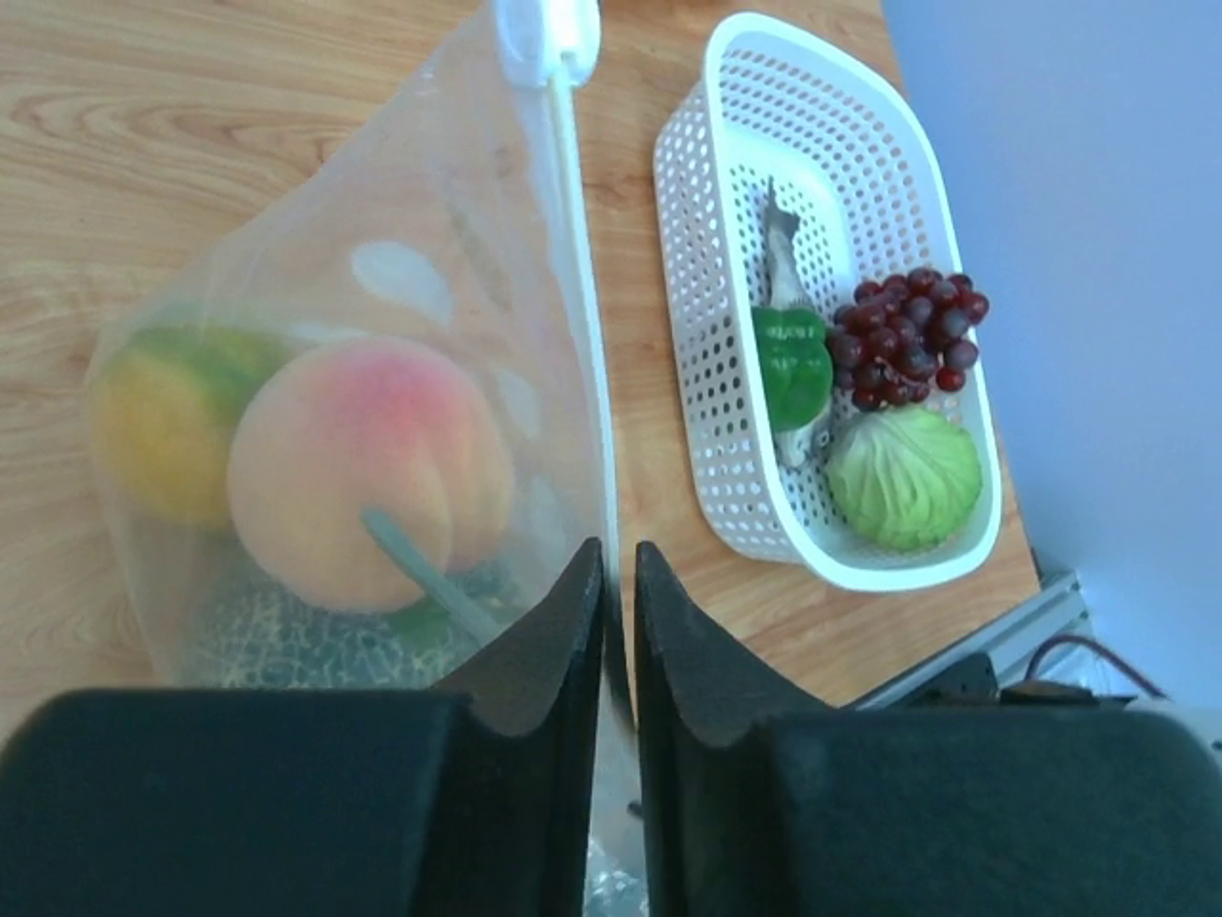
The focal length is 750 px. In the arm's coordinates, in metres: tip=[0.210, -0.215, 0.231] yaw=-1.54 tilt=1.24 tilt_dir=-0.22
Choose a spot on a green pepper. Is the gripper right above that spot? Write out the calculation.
Green pepper: at (795, 362)
Going straight down, the gripper lands at: (478, 597)
Error right in the image ~ 0.197 m
Error up in the image ~ 0.143 m
Image right, in the arm's axes = (cos(yaw), sin(yaw)) = (cos(-1.54), sin(-1.54)) = (0.031, -1.000)
Image up, in the arm's axes = (-sin(yaw), cos(yaw)) = (1.000, 0.031)
Move = error right * image right + error up * image up = 0.197 * (0.031, -1.000) + 0.143 * (1.000, 0.031) = (0.149, -0.193) m
Goal = tip + move = (0.210, -0.215) + (0.149, -0.193) = (0.359, -0.408) m
Length of the move = sqrt(0.149**2 + (-0.193)**2) = 0.244 m
Lined up (within 0.02 m)? 0.244 >= 0.02, so no
